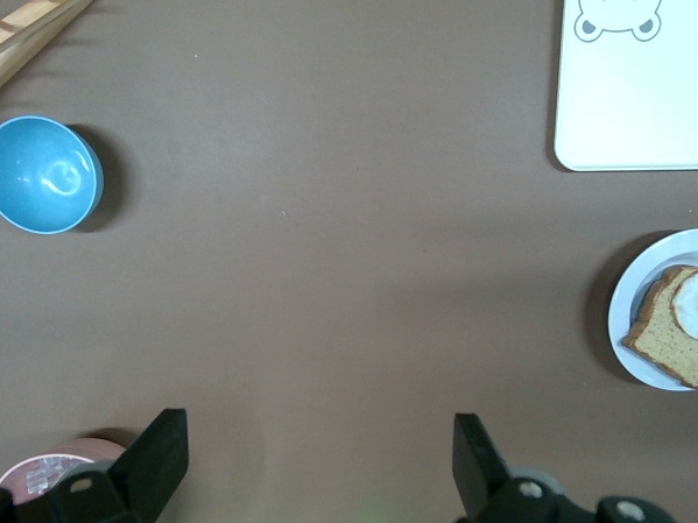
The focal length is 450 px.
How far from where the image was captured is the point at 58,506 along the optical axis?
3.83 inches

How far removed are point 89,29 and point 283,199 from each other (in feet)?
1.006

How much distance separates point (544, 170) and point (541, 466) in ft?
1.398

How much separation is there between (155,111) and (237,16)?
0.498 feet

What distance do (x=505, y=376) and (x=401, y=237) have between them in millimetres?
248

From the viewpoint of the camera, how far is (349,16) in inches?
21.41

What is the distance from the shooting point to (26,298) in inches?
23.70

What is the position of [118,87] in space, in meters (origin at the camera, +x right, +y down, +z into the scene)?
(-0.284, -0.214, 0.555)

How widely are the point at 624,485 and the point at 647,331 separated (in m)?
0.260

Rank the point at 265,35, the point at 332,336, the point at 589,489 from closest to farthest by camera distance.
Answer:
the point at 265,35
the point at 332,336
the point at 589,489

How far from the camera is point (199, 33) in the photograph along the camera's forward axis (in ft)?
1.788

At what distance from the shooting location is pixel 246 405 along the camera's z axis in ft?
2.076

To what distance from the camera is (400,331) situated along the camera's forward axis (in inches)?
24.23

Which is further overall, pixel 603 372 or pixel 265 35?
pixel 603 372

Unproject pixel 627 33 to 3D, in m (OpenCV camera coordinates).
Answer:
(0.339, -0.278, 0.547)

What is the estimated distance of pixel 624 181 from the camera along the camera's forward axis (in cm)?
58.2

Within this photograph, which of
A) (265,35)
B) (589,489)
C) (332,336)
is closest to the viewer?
(265,35)

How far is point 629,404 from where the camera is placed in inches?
25.16

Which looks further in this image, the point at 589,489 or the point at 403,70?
the point at 589,489

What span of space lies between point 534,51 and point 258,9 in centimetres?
33.9

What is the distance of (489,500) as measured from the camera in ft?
0.342

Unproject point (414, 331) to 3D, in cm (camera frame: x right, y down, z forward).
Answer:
(8.9, 9.5, 61.6)

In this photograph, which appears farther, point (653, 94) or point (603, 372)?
point (603, 372)
